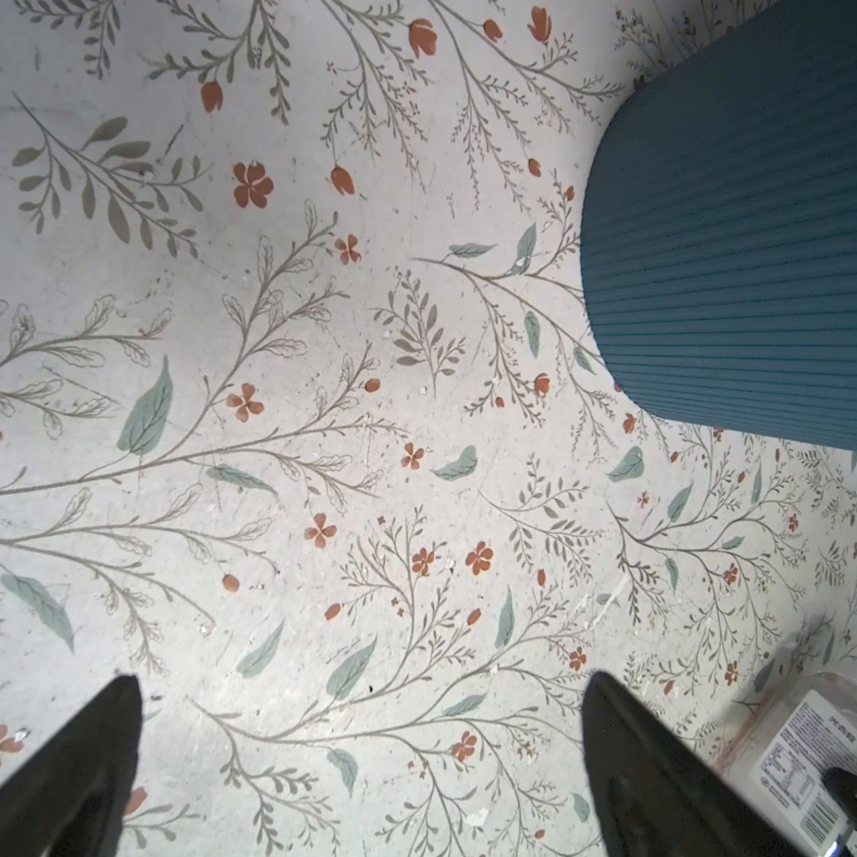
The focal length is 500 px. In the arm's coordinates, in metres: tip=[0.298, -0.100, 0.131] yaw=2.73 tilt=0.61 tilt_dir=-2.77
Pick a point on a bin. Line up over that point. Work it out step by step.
Bin: pixel (839, 244)
Spot straight below the gripper: (222, 540)
Offset right in the image ≈ 0.193 m
Offset up in the image ≈ 0.104 m
Image right, in the arm's axes = (cos(yaw), sin(yaw)) = (cos(2.73), sin(2.73)) = (-0.916, 0.400)
Image up, in the arm's axes = (-sin(yaw), cos(yaw)) = (-0.400, -0.916)
Move = offset right × image right + offset up × image up = 0.193 × (-0.916, 0.400) + 0.104 × (-0.400, -0.916) = (-0.218, -0.018) m
Goal = tip + move = (0.298, -0.100) + (-0.218, -0.018) = (0.080, -0.118) m
Distance to move = √((-0.218)² + (-0.018)²) = 0.219 m
Already lined up (within 0.02 m)? 0.219 ≥ 0.02, so no
